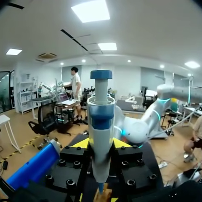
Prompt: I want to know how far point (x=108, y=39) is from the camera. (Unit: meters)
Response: From the viewpoint of this photo, point (x=108, y=39) is 2.25 m away.

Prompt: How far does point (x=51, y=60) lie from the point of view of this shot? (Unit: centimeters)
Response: Point (x=51, y=60) has a depth from the camera of 389 cm.

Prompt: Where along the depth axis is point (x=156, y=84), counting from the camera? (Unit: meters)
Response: Point (x=156, y=84) is at a depth of 4.78 m.

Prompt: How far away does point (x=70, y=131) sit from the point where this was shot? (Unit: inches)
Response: From the viewpoint of this photo, point (x=70, y=131) is 87 in away.

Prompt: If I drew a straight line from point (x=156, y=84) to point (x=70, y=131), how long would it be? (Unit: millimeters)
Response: Point (x=70, y=131) lies at a distance from point (x=156, y=84) of about 5309 mm.

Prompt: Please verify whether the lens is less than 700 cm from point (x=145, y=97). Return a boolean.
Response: True

